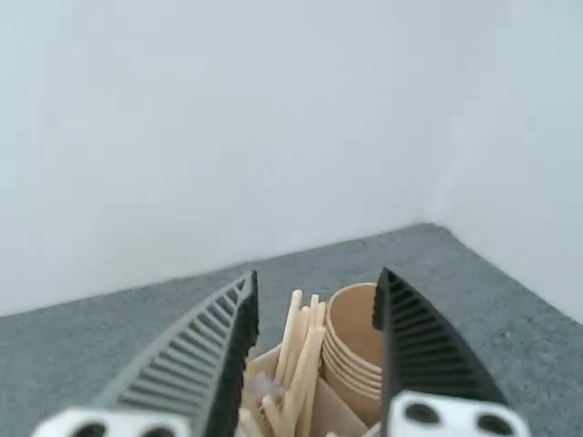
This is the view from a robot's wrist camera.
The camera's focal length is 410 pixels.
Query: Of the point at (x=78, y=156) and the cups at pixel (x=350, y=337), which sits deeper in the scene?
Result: Comparing the point at (x=78, y=156) with the cups at pixel (x=350, y=337), the object at greater depth is the point at (x=78, y=156).
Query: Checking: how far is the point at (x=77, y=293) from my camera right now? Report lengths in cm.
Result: The point at (x=77, y=293) sits 47.2 centimetres from the camera.
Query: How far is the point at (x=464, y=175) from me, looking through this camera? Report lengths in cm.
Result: The camera depth at the point at (x=464, y=175) is 71.8 centimetres.
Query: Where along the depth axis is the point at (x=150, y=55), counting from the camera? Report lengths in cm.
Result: The camera sees the point at (x=150, y=55) at a depth of 39.2 centimetres.
